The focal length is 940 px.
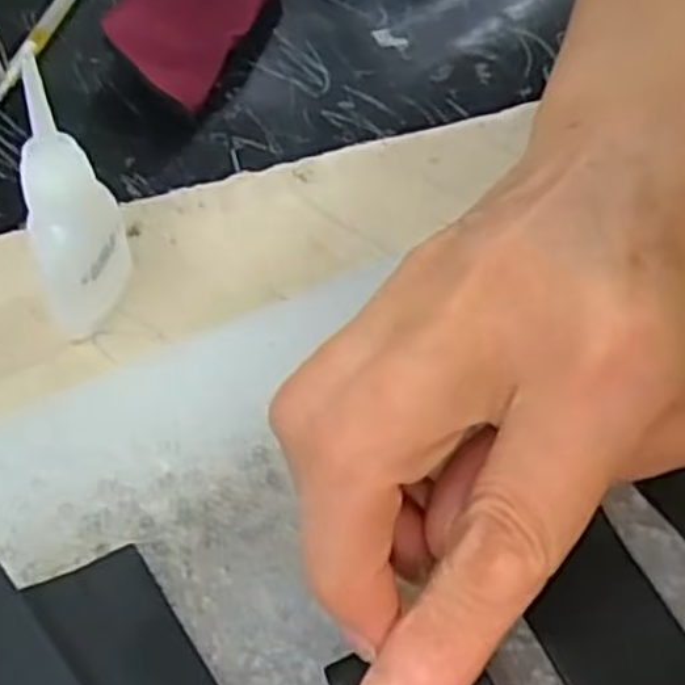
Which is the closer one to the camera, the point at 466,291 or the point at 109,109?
the point at 466,291

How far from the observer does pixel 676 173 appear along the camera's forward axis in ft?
0.643

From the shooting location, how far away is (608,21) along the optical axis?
242 millimetres

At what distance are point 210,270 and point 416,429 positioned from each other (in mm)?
123

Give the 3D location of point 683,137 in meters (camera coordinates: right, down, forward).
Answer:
(0.074, -0.045, 0.206)

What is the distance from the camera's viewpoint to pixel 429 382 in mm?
161

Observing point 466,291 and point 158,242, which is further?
point 158,242

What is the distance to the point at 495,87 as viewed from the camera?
34.1cm

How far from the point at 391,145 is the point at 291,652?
167 mm

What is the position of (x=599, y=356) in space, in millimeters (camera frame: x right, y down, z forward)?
(43, 2, 161)

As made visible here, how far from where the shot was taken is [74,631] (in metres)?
0.183

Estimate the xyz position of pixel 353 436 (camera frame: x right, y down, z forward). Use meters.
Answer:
(0.002, 0.015, 0.157)

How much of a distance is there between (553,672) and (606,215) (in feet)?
0.296

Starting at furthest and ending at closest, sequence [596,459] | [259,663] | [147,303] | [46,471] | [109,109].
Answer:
1. [109,109]
2. [147,303]
3. [46,471]
4. [259,663]
5. [596,459]

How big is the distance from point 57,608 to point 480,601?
0.082m

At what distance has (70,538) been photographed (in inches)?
7.94

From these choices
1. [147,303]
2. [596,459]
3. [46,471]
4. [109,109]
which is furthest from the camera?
[109,109]

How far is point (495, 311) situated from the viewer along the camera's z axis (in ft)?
0.548

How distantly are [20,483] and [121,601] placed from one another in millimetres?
38

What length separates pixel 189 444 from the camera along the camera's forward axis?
0.215 m

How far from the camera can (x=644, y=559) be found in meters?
0.203

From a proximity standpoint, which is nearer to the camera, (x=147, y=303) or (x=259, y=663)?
(x=259, y=663)

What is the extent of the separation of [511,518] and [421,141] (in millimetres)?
163
